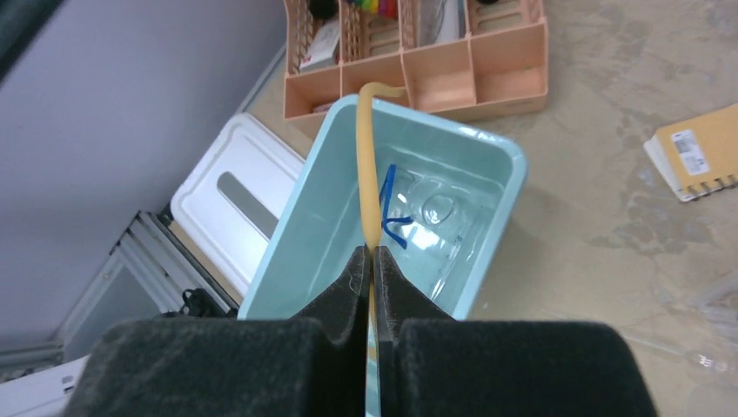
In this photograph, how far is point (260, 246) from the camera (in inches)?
22.00

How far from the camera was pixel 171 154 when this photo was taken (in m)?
0.635

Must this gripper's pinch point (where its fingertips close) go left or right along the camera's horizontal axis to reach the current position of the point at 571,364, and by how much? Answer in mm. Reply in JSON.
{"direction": "right", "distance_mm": 18}

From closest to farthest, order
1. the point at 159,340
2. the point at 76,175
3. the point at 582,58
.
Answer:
the point at 159,340 → the point at 582,58 → the point at 76,175

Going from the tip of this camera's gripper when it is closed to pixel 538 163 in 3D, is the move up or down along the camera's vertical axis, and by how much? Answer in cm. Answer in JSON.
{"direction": "up", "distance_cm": 7.9}

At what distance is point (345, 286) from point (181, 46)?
1.924ft

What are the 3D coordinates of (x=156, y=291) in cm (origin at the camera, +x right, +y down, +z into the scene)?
(-36.6, 12.8, 62.5)

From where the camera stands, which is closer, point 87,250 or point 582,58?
point 582,58

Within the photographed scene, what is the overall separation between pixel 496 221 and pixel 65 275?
2.268ft

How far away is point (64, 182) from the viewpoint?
53.1cm

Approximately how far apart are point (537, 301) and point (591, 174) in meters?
0.165

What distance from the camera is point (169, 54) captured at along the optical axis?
53.7 cm

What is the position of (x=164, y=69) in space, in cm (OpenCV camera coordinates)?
(-30.7, -21.1, 54.5)

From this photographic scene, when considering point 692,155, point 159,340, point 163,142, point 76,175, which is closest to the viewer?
point 159,340

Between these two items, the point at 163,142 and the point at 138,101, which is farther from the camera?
the point at 163,142

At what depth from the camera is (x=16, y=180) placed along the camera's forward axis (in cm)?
48.4

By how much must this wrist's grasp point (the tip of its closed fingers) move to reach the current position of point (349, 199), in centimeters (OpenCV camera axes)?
(-3.3, -3.5, 33.9)

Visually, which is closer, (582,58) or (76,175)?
(582,58)

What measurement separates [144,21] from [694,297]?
73.1 centimetres

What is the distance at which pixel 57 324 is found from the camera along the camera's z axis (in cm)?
66.3

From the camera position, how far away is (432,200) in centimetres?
49.5

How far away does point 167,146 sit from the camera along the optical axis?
0.623 metres

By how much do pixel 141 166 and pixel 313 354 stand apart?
69.0 cm

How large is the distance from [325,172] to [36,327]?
0.609 meters

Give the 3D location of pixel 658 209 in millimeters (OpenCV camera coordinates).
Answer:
(315, -6, 417)

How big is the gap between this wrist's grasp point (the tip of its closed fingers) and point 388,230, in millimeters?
349

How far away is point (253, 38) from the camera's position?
0.627 m
